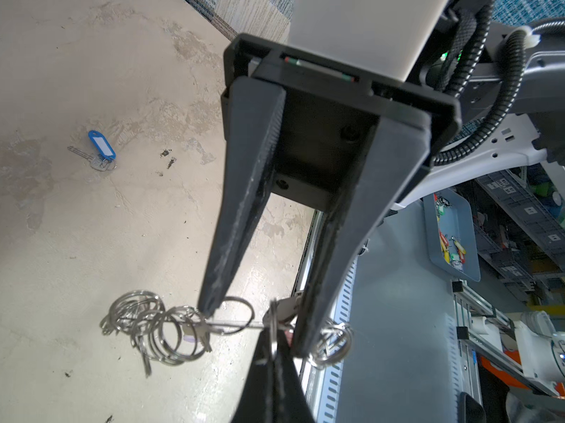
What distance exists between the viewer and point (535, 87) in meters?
0.21

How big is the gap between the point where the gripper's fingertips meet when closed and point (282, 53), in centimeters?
11.2

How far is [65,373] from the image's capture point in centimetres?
25.3

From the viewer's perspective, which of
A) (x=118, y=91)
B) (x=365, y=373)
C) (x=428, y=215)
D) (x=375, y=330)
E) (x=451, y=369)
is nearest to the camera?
(x=118, y=91)

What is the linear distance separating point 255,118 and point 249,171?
0.062ft

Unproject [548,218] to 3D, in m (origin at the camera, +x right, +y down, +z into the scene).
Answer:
(2.247, 0.054, 2.136)

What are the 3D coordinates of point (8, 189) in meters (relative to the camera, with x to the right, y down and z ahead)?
(-0.333, -0.024, 0.269)

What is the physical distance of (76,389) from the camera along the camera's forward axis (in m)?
0.25

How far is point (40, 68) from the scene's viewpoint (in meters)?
0.33

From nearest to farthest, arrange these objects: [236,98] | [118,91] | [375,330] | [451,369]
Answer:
[236,98]
[118,91]
[375,330]
[451,369]

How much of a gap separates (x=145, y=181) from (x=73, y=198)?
91mm

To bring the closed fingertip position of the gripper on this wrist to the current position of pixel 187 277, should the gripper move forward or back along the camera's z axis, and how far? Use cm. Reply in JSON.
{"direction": "forward", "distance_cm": 25.5}

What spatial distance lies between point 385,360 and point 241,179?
22.50 inches

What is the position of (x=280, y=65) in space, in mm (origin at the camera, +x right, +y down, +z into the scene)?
(-1, -55, 95)

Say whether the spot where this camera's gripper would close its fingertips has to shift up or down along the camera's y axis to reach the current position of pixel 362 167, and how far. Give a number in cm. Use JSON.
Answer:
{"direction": "up", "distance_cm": 6.2}

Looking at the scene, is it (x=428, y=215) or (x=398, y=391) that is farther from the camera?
(x=428, y=215)

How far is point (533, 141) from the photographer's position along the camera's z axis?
30.2 centimetres

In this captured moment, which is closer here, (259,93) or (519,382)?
(259,93)

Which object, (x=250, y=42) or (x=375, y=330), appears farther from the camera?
(x=375, y=330)

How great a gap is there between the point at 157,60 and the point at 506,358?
1158mm

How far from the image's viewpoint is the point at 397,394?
50.0cm

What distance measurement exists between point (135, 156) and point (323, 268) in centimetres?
39.1

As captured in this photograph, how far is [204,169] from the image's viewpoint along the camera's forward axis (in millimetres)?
423

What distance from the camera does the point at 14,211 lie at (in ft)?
0.88

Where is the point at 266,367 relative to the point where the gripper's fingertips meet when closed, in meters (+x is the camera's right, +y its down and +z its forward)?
(0.001, -0.003, -0.021)

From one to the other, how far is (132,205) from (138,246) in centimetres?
5.8

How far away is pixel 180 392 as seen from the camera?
30.4 cm
